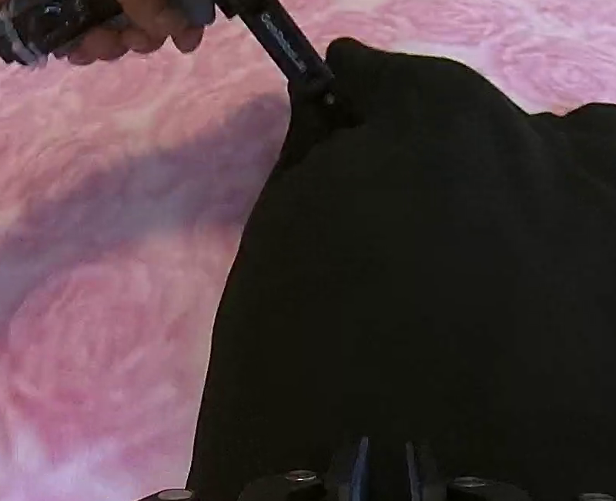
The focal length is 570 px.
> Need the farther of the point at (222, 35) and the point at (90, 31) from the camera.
the point at (222, 35)
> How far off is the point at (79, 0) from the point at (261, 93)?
5.7 inches
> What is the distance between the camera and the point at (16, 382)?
9.1 inches
